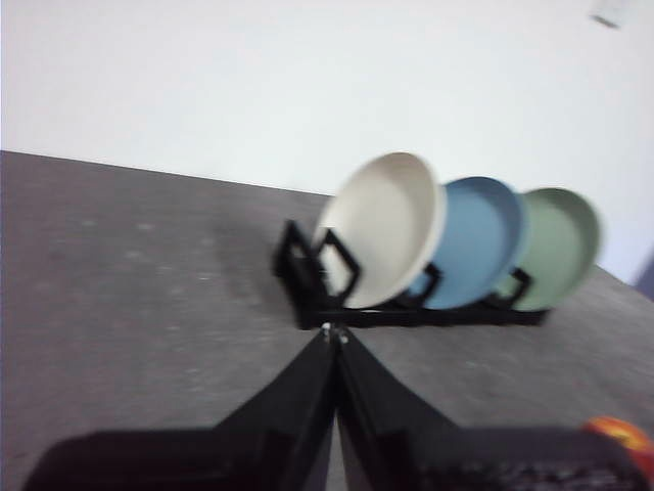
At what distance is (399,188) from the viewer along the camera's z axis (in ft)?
1.884

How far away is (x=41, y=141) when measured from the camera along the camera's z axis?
0.664 m

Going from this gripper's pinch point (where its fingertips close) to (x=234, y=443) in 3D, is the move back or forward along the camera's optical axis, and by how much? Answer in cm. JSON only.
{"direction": "back", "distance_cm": 7.7}

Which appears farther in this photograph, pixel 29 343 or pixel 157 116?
pixel 157 116

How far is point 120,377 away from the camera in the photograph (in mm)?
380

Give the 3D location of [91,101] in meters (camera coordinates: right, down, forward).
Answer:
(-0.346, -0.206, 0.665)

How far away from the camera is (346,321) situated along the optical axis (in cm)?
54.0

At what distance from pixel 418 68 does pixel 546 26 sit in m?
0.273

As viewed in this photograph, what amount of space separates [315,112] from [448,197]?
0.301 meters

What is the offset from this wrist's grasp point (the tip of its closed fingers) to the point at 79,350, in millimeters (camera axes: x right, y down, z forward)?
(-214, 61, 259)

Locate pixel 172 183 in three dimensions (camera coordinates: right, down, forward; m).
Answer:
(-0.258, -0.100, 0.741)

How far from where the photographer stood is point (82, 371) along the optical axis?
0.374 m

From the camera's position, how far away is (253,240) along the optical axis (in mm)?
662

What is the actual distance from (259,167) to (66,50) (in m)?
0.332

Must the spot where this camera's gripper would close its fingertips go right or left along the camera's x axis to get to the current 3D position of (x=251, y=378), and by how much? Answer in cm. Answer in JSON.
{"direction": "left", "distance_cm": 7.5}

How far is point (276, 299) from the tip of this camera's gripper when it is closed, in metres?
0.426

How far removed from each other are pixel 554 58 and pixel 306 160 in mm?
550

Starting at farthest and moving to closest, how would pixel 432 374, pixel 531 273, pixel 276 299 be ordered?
1. pixel 531 273
2. pixel 276 299
3. pixel 432 374

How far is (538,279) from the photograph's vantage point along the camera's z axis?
0.677m

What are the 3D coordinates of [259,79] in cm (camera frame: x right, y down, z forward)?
(-12.2, -27.0, 75.2)

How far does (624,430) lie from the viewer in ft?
1.393

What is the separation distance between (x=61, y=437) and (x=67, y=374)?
60 mm

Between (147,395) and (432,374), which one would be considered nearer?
(147,395)

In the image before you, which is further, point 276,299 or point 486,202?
point 486,202

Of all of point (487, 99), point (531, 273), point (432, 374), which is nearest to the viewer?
point (432, 374)

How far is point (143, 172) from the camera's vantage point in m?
0.742

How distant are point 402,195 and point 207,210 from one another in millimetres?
304
